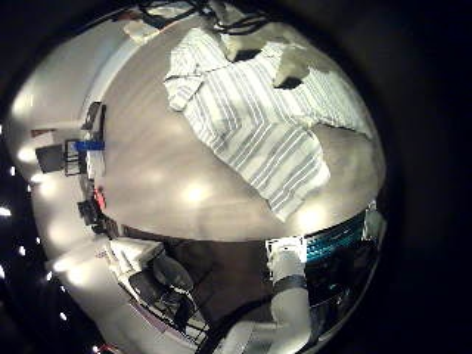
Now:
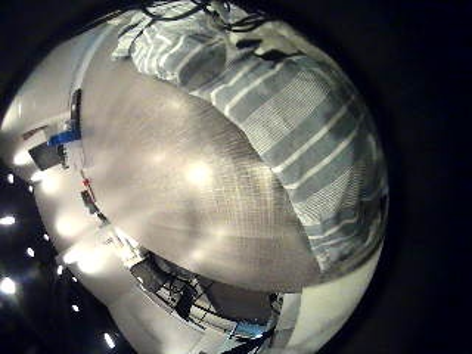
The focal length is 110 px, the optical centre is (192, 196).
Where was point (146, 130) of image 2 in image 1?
[193, 158]
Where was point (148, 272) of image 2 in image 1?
[145, 283]
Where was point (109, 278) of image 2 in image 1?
[99, 292]
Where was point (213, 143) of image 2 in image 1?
[223, 167]
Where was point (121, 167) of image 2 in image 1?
[167, 175]
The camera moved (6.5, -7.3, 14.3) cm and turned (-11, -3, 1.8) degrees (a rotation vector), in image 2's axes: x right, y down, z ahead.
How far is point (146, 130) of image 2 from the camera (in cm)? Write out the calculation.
In image 1: (193, 158)
Lens distortion: too large to triangulate
Estimated depth ≈ 10.8 cm
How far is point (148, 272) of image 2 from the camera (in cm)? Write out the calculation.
In image 1: (145, 283)
Lens distortion: too large to triangulate
Estimated depth ≈ 107.1 cm
